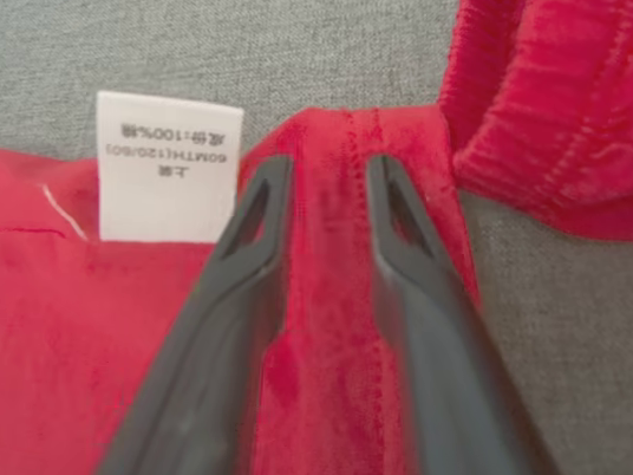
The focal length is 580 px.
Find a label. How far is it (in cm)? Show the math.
Position in the image: (169, 140)
Endpoints: (98, 165), (238, 170)
Span in pixels = √((238 - 98)² + (170 - 165)²) = 140 px
Actual span ≈ 2.5 cm
Distance = focal length × actual span / span in pixels = 580 × 2.5 / 140 = 10.4 cm
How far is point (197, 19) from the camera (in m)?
0.158
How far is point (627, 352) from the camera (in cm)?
9.5
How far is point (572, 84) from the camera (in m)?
0.087
